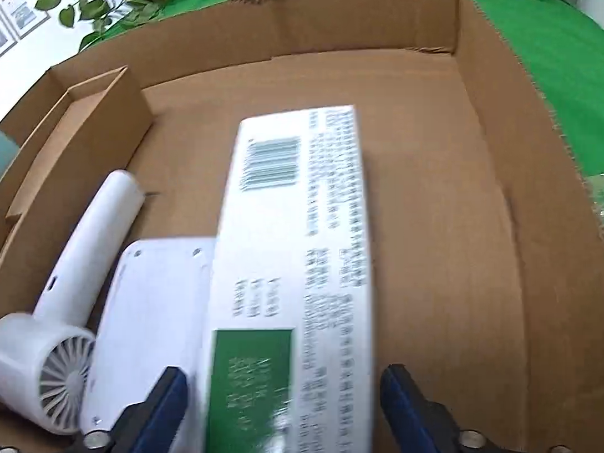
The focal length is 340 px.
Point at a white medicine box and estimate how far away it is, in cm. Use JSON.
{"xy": [291, 295], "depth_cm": 12.8}
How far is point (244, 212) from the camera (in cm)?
15.0
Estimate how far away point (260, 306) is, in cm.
12.9
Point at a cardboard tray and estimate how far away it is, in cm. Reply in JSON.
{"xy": [554, 240], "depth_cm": 11.1}
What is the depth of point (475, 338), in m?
0.133
